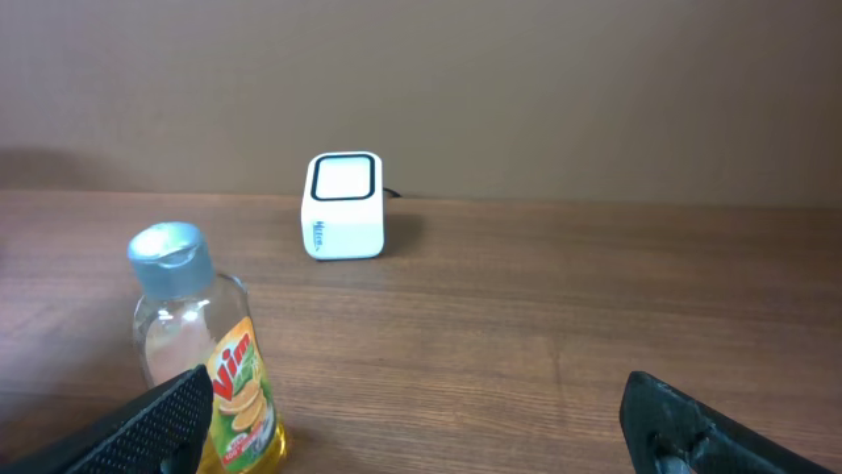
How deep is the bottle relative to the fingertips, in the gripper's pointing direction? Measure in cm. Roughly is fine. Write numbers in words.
nine centimetres

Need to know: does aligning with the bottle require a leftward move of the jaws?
yes

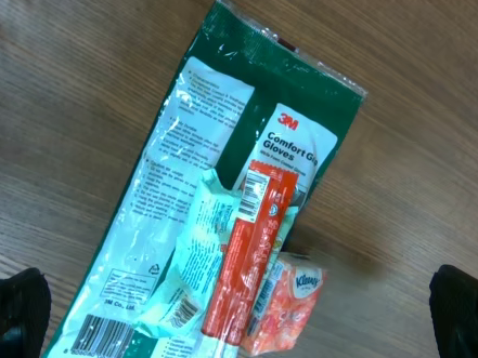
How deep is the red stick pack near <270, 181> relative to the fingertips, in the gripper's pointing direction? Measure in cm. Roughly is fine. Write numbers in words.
thirteen centimetres

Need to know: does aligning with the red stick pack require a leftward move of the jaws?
no

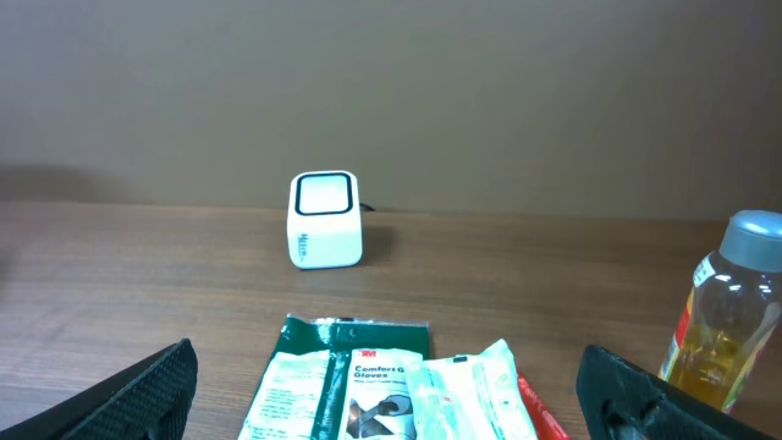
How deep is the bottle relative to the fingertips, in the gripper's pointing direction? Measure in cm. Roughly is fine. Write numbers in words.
twelve centimetres

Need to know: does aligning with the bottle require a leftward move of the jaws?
no

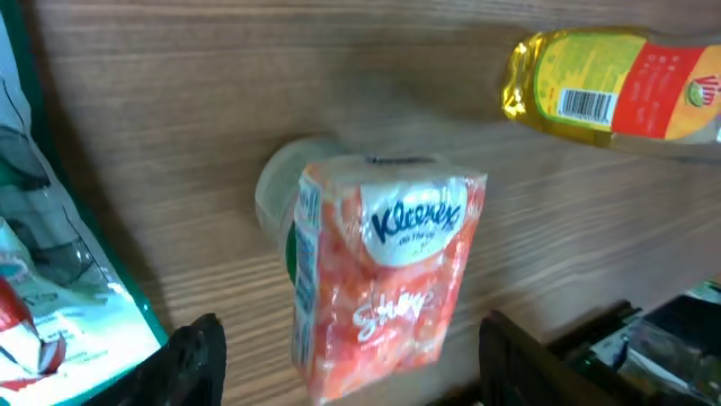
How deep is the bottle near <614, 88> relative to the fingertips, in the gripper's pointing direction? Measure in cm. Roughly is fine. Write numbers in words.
twelve centimetres

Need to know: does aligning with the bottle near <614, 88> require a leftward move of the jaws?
no

